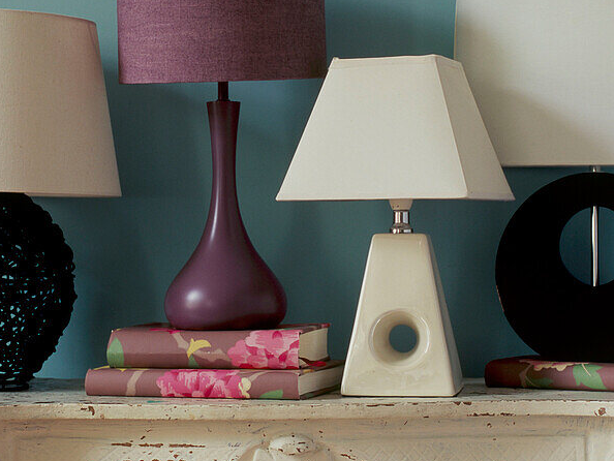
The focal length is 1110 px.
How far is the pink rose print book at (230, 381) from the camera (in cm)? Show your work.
Endpoints: (85, 386), (341, 380)
Real size ≈ 27.6 cm
Apparent size = √((341 − 85)² + (386 − 380)²) = 256 px
Depth = focal length × real size / apparent size = 1110 × 27.6 / 256 = 119.7 cm
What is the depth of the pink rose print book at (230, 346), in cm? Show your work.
Endpoints: (107, 346), (327, 346)
Real size ≈ 24.3 cm
Apparent size = 327 − 107 = 220 px
Depth = focal length × real size / apparent size = 1110 × 24.3 / 220 = 122.6 cm
